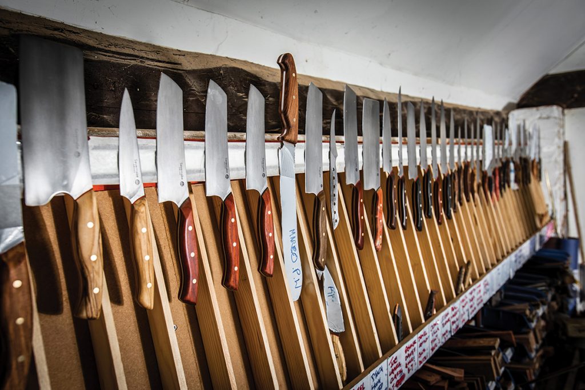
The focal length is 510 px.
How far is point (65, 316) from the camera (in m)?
0.579
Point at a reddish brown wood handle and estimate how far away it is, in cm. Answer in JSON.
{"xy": [187, 253], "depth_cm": 61.0}
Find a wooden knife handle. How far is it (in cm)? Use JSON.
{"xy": [88, 254], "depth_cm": 51.9}
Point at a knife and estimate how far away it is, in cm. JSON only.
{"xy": [61, 153], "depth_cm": 51.7}
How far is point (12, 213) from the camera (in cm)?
47.6
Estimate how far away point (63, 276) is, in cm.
57.9
